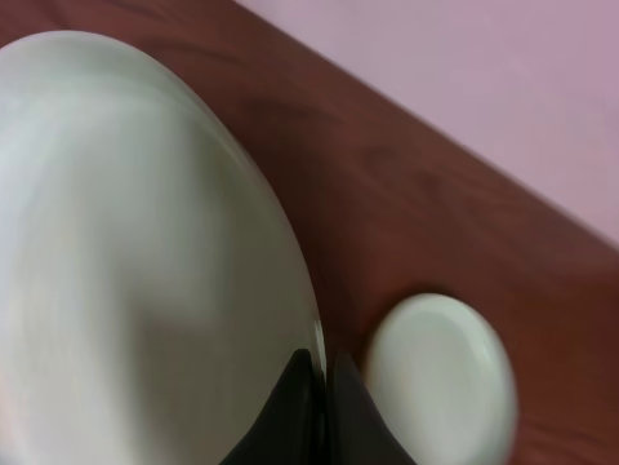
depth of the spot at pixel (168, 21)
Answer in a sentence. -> The z-distance from the camera to the spot at pixel (168, 21) is 0.386 m.
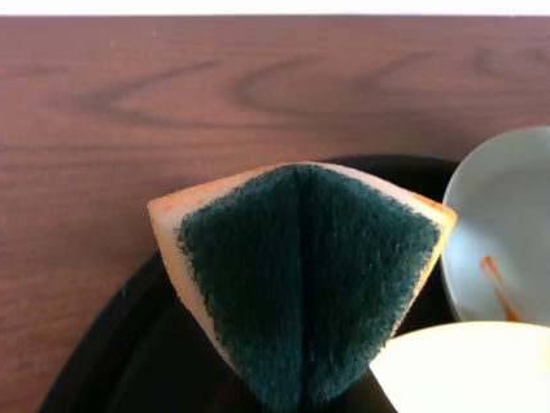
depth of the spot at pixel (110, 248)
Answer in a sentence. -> The z-distance from the camera to the spot at pixel (110, 248) is 0.209 m.
